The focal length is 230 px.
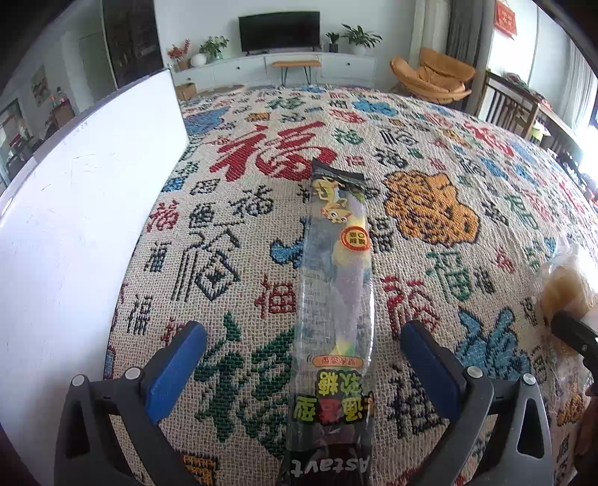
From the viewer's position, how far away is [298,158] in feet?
0.63

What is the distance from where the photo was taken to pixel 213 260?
133mm

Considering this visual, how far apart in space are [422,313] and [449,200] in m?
0.11

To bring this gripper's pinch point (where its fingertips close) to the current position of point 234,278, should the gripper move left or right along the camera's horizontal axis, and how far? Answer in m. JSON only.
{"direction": "left", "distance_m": 0.038}

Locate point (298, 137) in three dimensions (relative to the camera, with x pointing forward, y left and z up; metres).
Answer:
(0.217, 0.005, 0.124)

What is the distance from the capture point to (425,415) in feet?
0.27

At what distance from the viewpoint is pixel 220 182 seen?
176 mm

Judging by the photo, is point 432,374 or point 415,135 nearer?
point 432,374

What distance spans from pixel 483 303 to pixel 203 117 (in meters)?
0.39

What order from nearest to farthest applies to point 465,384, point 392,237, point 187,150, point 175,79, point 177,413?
point 465,384
point 177,413
point 392,237
point 187,150
point 175,79

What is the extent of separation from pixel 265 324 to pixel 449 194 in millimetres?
183

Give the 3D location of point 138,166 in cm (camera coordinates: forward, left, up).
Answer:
(13.5, 12.7, 7.0)

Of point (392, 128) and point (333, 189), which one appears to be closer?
point (333, 189)

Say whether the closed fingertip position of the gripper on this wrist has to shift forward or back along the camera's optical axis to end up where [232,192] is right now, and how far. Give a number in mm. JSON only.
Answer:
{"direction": "forward", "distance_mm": 36}

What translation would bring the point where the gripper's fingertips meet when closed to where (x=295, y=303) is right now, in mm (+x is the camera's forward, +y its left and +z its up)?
(-14, 3, 11)

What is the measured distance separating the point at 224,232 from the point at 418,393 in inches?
5.79

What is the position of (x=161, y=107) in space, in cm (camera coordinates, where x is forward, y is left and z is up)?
(14.9, 13.0, 13.8)

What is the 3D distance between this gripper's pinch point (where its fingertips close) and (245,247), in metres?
0.05

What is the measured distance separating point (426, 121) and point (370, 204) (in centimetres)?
24.4

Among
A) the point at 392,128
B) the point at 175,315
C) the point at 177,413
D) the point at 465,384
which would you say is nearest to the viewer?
the point at 465,384

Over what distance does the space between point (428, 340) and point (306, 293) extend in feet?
0.20

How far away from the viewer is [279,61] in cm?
170.9

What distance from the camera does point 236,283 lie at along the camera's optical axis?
124 mm

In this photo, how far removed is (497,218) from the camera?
15.5 cm

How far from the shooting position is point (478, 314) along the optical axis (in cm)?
10.9

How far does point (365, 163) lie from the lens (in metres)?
0.19

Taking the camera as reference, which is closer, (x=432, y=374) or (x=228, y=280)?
(x=432, y=374)
